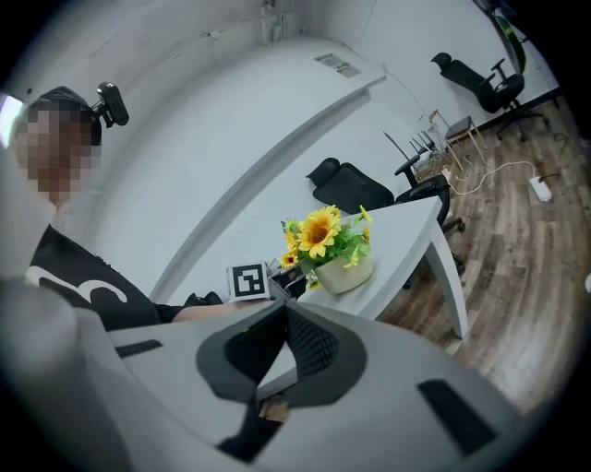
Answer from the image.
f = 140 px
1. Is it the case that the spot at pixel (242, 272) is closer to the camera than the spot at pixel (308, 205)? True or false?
True.
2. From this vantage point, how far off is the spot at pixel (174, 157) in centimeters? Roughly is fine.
Maybe 94 cm.
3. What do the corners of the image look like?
Dark, with a rounded edge
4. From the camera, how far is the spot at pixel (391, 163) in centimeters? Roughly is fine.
The spot at pixel (391, 163) sits about 123 cm away.
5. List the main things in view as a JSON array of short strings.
["person with blurred face", "sunflowers in a pot", "white table", "black office chairs", "black-and-white marker", "white power strip", "wood-look floor", "gripper jaws"]
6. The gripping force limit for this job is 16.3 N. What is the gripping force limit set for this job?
16.3 N
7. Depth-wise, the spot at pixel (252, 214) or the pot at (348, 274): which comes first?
The closer one is the pot at (348, 274).
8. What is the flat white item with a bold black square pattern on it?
It is a square black-and-white visual marker.
